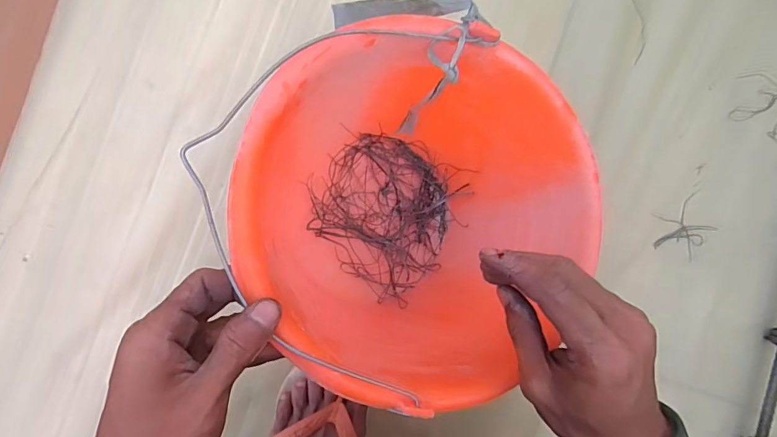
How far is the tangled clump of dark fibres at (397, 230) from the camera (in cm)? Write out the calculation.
Edges: (328, 166), (440, 265)
True span ≈ 13.9 cm
Span in the image = √((440 - 328)² + (265 - 166)²) = 149 px
Focal length ≈ 450 px
Depth = focal length × true span / span in the image = 450 × 13.9 / 149 = 42.0 cm
